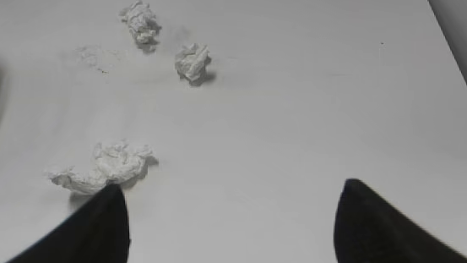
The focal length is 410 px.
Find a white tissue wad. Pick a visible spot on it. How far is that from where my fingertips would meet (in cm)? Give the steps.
Where the fingertips would meet: pixel (235, 216), depth ≈ 12.1 cm
White tissue wad: pixel (122, 163), depth ≈ 36.5 cm
Ahead = object depth − fingertip depth = 36.5 − 12.1 = 24.4 cm
Right of the fingertips ≈ -10.2 cm
Down from the fingertips ≈ 0.5 cm
Total distance = √(ahead² + right² + down²) = √(24.4² + (-10.2)² + 0.5²) = 26.5 cm
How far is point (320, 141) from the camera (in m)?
0.400
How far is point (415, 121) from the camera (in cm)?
42.7
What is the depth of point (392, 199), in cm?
36.7
